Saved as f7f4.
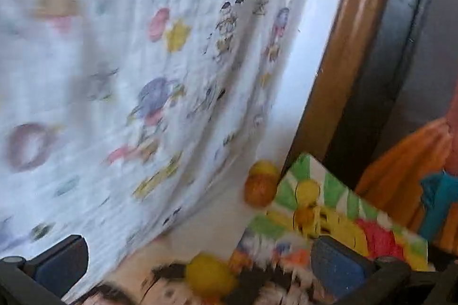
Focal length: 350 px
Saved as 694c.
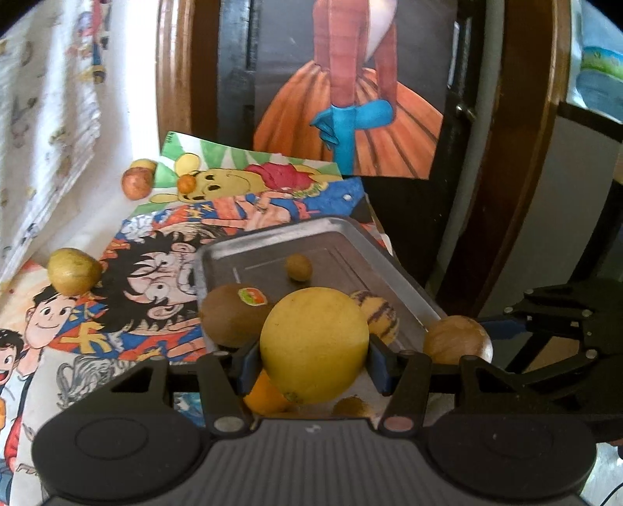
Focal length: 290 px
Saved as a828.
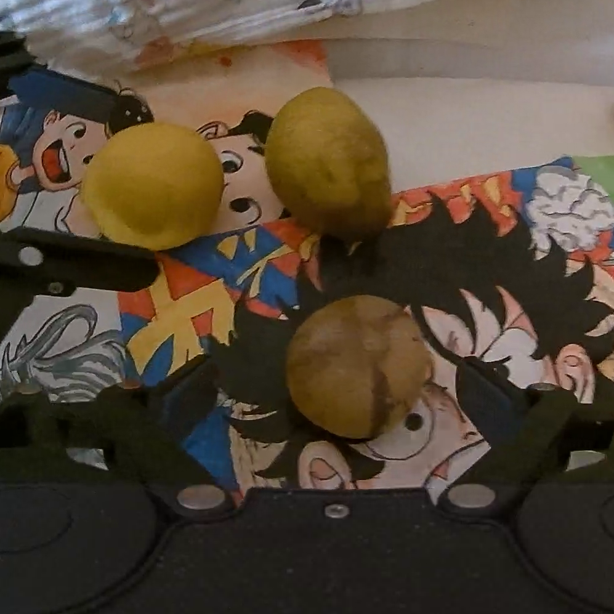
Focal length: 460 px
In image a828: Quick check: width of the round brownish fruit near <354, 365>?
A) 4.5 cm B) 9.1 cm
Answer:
A
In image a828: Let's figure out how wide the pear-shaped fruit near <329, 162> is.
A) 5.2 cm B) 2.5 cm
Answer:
A
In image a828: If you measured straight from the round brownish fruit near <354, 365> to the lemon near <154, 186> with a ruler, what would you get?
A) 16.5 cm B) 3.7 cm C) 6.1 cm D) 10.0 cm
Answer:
D
